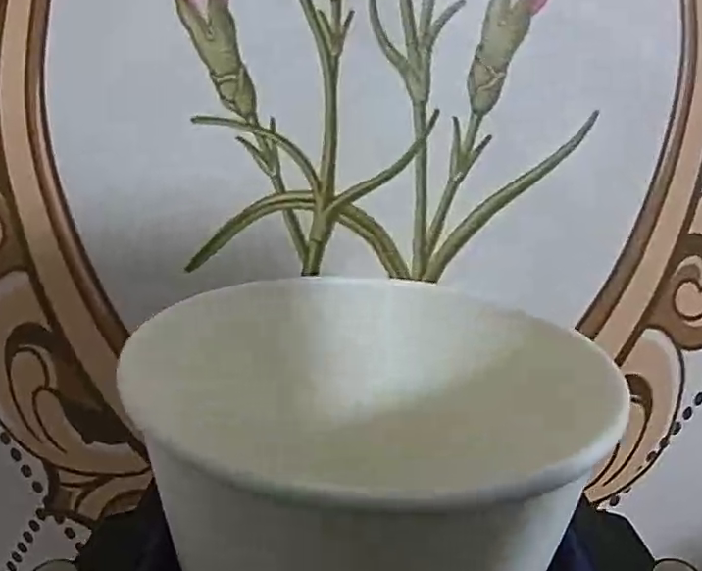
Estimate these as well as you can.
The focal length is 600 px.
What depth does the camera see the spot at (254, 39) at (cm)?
The camera sees the spot at (254, 39) at a depth of 9.7 cm.
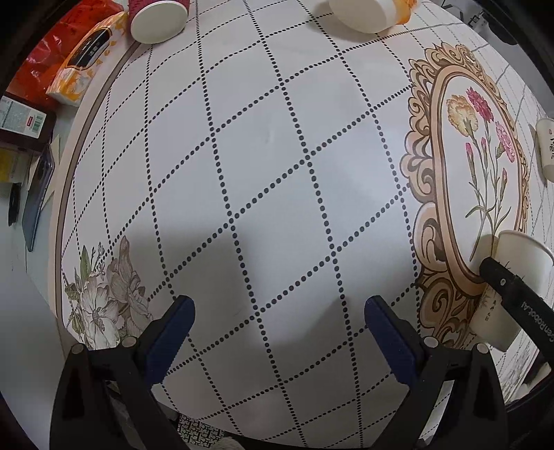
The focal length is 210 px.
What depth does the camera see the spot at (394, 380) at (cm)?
The camera sees the spot at (394, 380) at a depth of 12.9 cm.
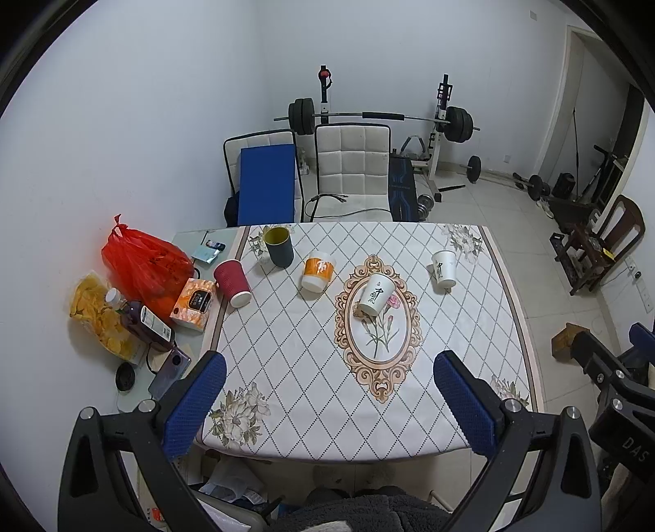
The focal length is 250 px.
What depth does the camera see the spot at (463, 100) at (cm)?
The camera sees the spot at (463, 100) at a depth of 167.0 cm.
